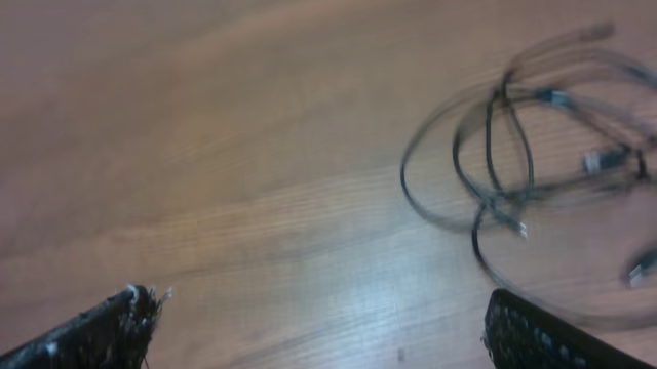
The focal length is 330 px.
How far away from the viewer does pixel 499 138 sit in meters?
0.387

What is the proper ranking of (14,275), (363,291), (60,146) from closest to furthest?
(363,291), (14,275), (60,146)

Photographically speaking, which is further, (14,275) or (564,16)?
(14,275)

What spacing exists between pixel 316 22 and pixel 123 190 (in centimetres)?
40.3

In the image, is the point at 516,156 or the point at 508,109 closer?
the point at 516,156

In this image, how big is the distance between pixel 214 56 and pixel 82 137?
0.268 meters

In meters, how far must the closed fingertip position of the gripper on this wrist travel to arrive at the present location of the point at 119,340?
0.051

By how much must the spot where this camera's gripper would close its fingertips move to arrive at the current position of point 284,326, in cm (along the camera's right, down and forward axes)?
(-4.4, 12.0, 26.4)

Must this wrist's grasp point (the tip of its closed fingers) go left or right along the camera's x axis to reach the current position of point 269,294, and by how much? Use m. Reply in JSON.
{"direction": "left", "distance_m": 0.063}

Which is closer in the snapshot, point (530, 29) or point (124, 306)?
point (124, 306)

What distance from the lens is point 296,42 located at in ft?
1.769

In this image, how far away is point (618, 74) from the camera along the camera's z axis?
384 millimetres

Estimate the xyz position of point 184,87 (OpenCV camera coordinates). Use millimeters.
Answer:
(-239, -162, 562)

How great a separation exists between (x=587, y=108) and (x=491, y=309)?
0.397 metres

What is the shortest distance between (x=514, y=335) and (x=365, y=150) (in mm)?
351

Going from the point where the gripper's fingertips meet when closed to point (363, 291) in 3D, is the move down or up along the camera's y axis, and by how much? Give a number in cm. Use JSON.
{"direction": "down", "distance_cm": 8.1}

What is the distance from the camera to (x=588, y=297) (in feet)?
0.993

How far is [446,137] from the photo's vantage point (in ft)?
1.324

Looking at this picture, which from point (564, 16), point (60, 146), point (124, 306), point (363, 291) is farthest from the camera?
point (60, 146)

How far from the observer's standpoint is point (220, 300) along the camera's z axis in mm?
389

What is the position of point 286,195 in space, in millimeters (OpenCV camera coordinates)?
(-49, 16, 425)

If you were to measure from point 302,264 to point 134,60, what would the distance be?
0.530m

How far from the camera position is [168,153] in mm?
507

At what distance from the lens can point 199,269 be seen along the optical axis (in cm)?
41.2

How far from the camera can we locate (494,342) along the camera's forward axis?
9.2 centimetres

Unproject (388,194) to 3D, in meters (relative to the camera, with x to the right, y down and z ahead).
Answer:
(0.074, 0.013, 0.392)

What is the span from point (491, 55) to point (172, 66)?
1.698ft
